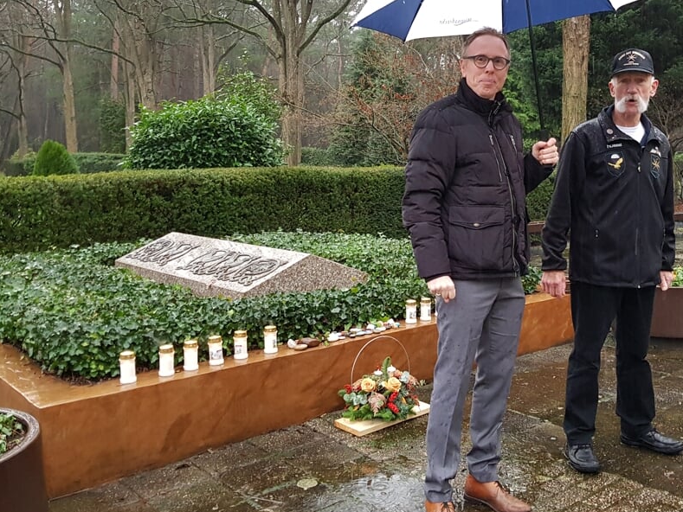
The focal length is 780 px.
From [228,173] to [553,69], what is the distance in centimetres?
904

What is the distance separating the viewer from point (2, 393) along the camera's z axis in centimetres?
413

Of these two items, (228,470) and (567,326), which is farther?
(567,326)

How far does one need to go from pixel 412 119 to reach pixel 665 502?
12.2 m

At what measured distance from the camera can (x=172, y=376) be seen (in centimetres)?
400

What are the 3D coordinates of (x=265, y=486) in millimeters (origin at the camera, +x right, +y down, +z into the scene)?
(-332, 1031, 3590)

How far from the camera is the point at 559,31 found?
15.3 m

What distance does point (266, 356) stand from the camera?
432 cm

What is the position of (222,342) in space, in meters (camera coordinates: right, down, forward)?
(-0.63, 0.47, 4.35)

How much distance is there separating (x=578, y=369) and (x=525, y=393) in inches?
45.8

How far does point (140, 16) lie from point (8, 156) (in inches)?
862

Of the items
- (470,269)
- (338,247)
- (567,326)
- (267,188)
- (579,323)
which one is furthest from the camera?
(267,188)

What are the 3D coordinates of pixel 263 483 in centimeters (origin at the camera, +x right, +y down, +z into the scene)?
(-34, 103, 363)

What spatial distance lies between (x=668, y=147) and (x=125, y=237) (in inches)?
254

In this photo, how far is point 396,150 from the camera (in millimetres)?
15721

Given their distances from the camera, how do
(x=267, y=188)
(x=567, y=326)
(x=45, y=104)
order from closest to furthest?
1. (x=567, y=326)
2. (x=267, y=188)
3. (x=45, y=104)

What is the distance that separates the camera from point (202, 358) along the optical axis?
4347 mm

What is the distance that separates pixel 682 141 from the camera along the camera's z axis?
55.2ft

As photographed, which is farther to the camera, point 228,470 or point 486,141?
point 228,470

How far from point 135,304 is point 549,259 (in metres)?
2.67

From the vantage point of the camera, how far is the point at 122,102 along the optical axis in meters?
34.0

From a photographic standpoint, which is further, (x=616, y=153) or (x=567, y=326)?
(x=567, y=326)

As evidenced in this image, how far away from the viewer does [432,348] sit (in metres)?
5.08
